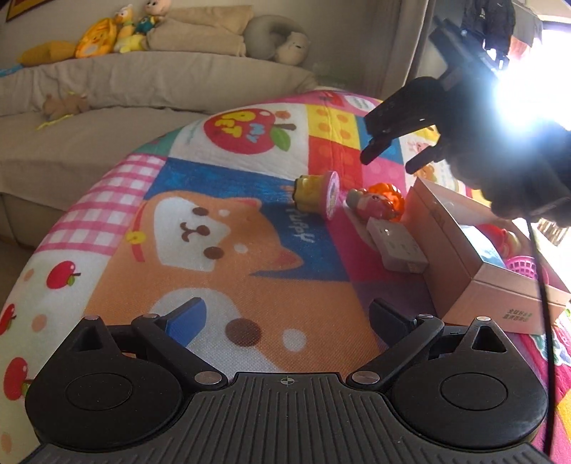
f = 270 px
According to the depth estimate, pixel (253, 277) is 20.3 cm from the camera.
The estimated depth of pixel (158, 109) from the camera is 97.5 cm.
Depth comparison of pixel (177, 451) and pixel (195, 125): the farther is pixel (195, 125).
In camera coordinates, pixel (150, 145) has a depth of 33.1 cm.
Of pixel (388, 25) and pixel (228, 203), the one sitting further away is pixel (388, 25).
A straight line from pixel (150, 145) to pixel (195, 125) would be 8.2 cm long.
